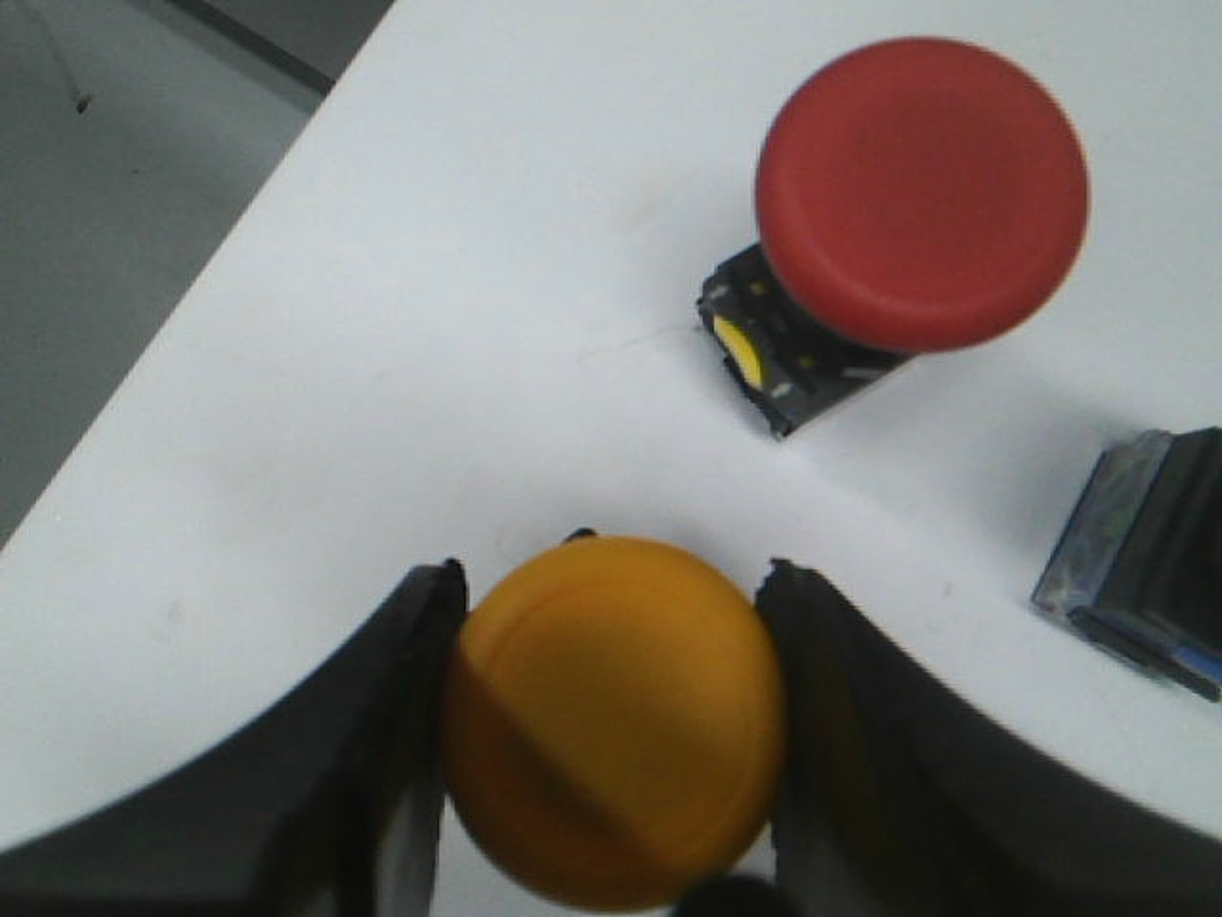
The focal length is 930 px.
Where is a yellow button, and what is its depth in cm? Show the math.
Pixel: (613, 717)
Opposite edges: (443, 723), (781, 723)
Size in the image = 781 − 443 = 338 px
Actual size ≈ 3.8 cm
Depth = focal length × actual size / size in the image = 930 × 3.8 / 338 = 10.5 cm
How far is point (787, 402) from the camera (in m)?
0.144
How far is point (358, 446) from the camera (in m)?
0.183
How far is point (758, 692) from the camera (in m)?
0.105
